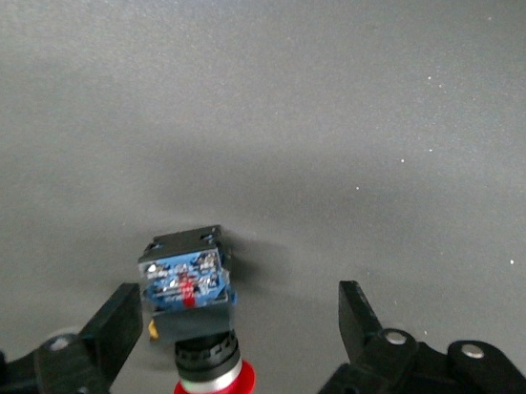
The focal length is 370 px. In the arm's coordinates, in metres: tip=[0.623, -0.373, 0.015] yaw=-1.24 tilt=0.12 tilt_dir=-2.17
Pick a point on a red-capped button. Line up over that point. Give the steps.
Red-capped button: at (195, 319)
Where the gripper would land: (240, 288)
Error right in the image ~ -0.018 m
Error up in the image ~ 0.005 m (measured parallel to the ground, though from here the point appears below the landing spot)
Image right, in the arm's axes = (cos(yaw), sin(yaw)) = (cos(-1.24), sin(-1.24)) = (0.325, -0.946)
Image up, in the arm's axes = (-sin(yaw), cos(yaw)) = (0.946, 0.325)
Move = error right * image right + error up * image up = -0.018 * (0.325, -0.946) + 0.005 * (0.946, 0.325) = (-0.001, 0.019) m
New position = tip + move = (0.623, -0.373) + (-0.001, 0.019) = (0.622, -0.354) m
Distance to move = sqrt((-0.001)**2 + 0.019**2) = 0.019 m
Lined up already (within 0.02 m)? 0.019 < 0.02, so yes
